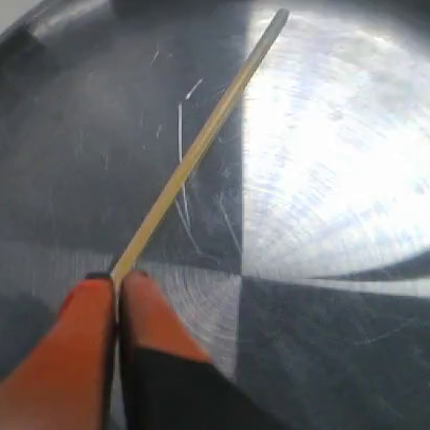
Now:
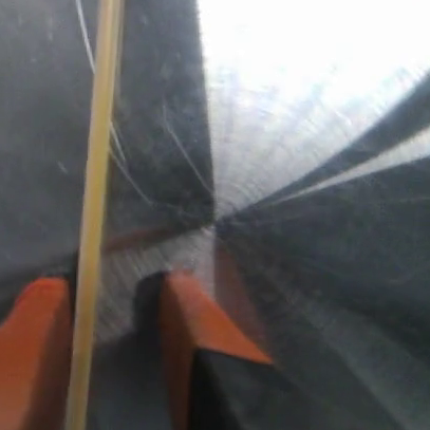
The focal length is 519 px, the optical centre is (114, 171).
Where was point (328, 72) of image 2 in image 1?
[330, 196]
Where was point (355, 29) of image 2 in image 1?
[352, 173]
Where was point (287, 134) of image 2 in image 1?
[298, 229]
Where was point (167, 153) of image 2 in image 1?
[217, 223]
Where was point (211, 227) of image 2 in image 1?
[238, 278]
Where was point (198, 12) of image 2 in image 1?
[253, 141]
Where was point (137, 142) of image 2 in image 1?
[199, 212]
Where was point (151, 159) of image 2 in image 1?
[206, 225]
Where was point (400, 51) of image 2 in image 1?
[379, 193]
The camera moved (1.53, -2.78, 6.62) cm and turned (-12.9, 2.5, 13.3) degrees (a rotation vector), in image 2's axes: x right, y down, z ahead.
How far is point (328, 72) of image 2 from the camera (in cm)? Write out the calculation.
Match in image 1: (330, 196)
Lens distortion: small
Without the rotation = (330, 196) rotated by (12.9, -2.5, -13.3) degrees = (295, 31)
Disparity in y = 31 - 72 = -41 px
Pixels from centre = 31 - 171 = -140 px
Depth = (focal length * move down - pixels from centre * move ahead) / disparity = (519 * (-2.78) - (-140) * 6.62) / (-41) = (-1442.82 - (-926.8)) / (-41) = -516.02 / (-41) = 12.6 cm
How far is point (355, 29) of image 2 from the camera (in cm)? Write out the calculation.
Match in image 1: (352, 173)
Lens distortion: small
Without the rotation = (352, 173) rotated by (12.9, -2.5, -13.3) degrees = (314, 2)
Disparity in x = 314 - 355 = -41 px
Pixels from centre = 314 - 114 = 200 px
Depth = (focal length * move right - pixels from centre * move ahead) / disparity = (519 * 1.53 - 200 * 6.62) / (-41) = (794.07 - 1324) / (-41) = -529.93 / (-41) = 12.9 cm
